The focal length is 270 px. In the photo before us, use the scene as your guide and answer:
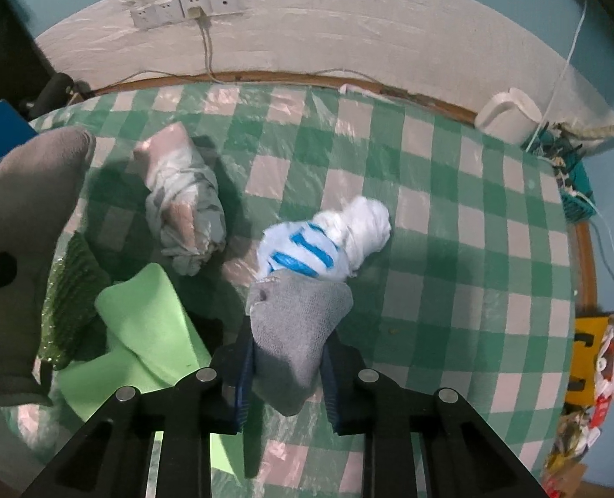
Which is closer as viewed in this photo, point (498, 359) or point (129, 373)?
point (129, 373)

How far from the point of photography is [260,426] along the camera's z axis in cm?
15.4

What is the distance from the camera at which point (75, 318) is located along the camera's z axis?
14.7 centimetres

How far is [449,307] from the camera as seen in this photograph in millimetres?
187

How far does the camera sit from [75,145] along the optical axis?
110 mm

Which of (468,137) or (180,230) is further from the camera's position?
(468,137)

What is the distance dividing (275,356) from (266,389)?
0.019m

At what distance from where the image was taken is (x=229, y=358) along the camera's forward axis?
82 mm

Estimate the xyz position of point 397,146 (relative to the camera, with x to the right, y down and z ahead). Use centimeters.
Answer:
(7.9, -8.9, 21.2)

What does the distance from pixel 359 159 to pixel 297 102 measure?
7.4 centimetres

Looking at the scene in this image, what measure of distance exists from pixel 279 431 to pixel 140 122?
295 mm

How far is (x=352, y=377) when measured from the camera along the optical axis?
76 millimetres

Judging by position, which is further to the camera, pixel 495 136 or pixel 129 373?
pixel 495 136

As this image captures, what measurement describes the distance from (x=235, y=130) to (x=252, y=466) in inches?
10.48

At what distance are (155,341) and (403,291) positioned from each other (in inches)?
6.62

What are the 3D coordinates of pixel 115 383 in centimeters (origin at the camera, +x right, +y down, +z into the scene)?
(-10.1, 7.2, 10.3)

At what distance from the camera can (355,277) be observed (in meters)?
0.191

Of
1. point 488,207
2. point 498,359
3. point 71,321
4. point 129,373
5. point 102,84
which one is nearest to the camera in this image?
point 129,373

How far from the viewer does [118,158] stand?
0.198 m

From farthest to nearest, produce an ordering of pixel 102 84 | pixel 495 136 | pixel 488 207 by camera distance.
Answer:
pixel 102 84
pixel 495 136
pixel 488 207

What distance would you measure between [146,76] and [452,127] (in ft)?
3.196

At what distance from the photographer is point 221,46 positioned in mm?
595

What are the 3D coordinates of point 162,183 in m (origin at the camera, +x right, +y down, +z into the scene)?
(-0.097, -0.045, 0.159)
